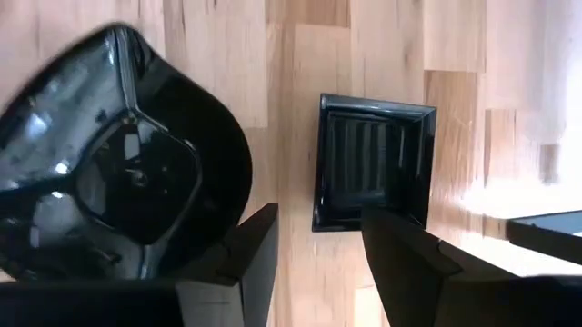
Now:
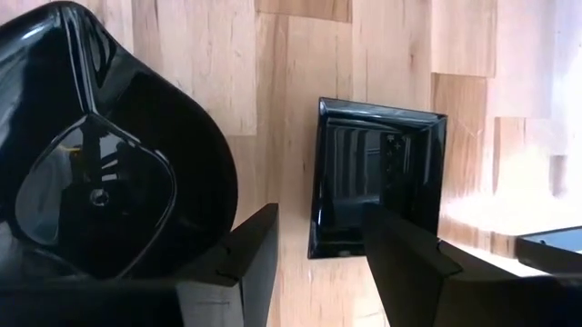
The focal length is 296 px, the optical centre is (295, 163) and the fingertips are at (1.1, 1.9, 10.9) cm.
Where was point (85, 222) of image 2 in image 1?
[130, 198]
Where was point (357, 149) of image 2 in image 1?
[357, 139]
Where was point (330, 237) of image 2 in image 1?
[332, 215]
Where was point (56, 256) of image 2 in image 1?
[106, 224]
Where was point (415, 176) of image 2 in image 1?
[408, 162]
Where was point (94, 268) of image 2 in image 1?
[137, 235]
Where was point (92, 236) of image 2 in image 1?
[135, 209]
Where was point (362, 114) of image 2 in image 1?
[359, 108]
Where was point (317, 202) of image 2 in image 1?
[319, 189]
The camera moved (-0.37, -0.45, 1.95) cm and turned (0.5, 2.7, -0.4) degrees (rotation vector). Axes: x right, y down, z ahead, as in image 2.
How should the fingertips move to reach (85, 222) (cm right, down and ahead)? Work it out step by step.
Same point in image 1: (130, 198)
Lens distortion: small
Without the rotation = (130, 198) rotated by (-0.5, -2.7, 0.4) degrees = (111, 200)
Disparity in x = 111 − 85 = 26 px
Pixels from centre = 111 − 295 = -184 px
Depth = (focal length × move right − pixels from centre × move ahead) ÷ disparity = (296 × (-0.37) − (-184) × 1.95) ÷ 26 = (-109.52 − (-358.8)) ÷ 26 = 249.28 ÷ 26 = 9.6 cm
Right of the camera = (x − centre x) × depth ÷ focal length = (85 − 295) × 9.6 ÷ 296 = -6.8 cm
Down from the camera = (y − centre y) × depth ÷ focal length = (222 − 163) × 9.6 ÷ 296 = 1.9 cm
From the fingertips = (right, down, depth) − fingertips = (-6.8, 1.9, 9.6) − (1.1, 1.9, 10.9) = (-7.9, 0.0, -1.3) cm
Between the fingers? no
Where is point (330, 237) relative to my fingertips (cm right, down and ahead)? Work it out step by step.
Same point in image 1: (332, 215)
Lens distortion: small
Without the rotation = (332, 215) rotated by (-0.5, -2.7, 0.4) degrees = (318, 218)
Disparity in y = 218 − 237 = -19 px
Pixels from centre = 218 − 163 = 55 px
Depth = (focal length × move down − pixels from centre × move ahead) ÷ disparity = (296 × (-0.45) − 55 × 1.95) ÷ (-19) = (-133.2 − 107.25) ÷ (-19) = -240.45 ÷ (-19) = 12.7 cm
Right of the camera = (x − centre x) × depth ÷ focal length = (330 − 295) × 12.7 ÷ 296 = 1.5 cm
Down from the camera = (y − centre y) × depth ÷ focal length = (237 − 163) × 12.7 ÷ 296 = 3.2 cm
From the fingertips = (right, down, depth) − fingertips = (1.5, 3.2, 12.7) − (1.1, 1.9, 10.9) = (0.4, 1.3, 1.8) cm
Between the fingers? no
